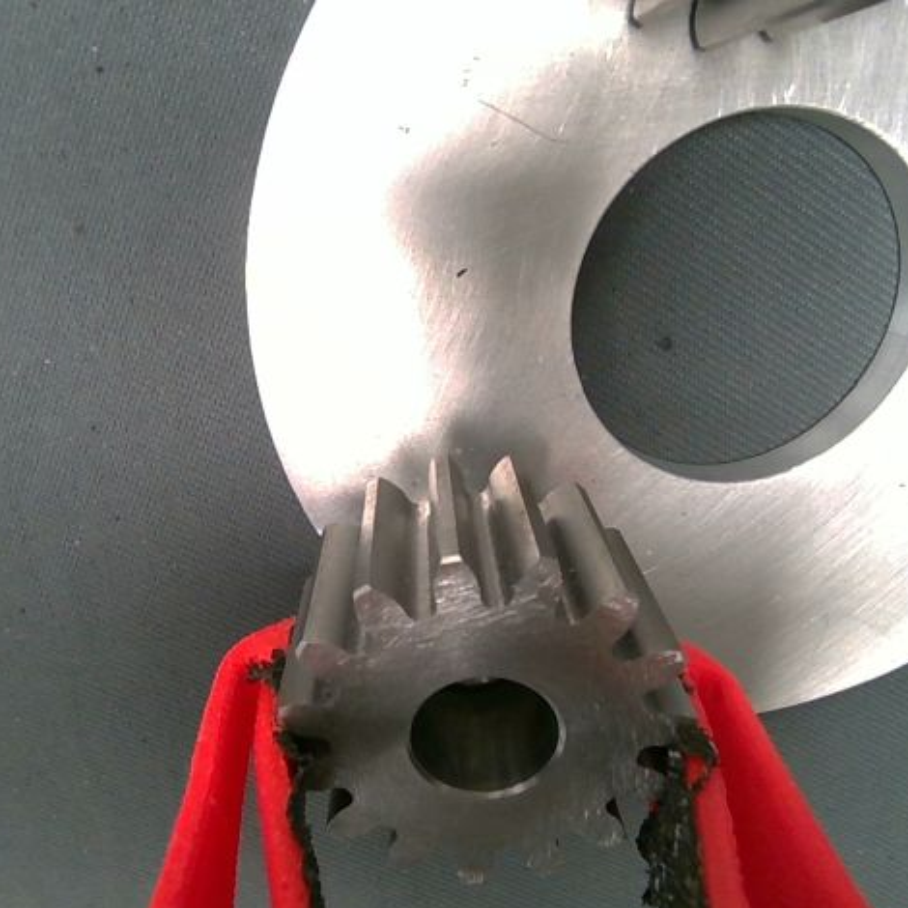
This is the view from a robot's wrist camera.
The width of the smaller gear seen at (468, 733) is 3.9 centimetres.
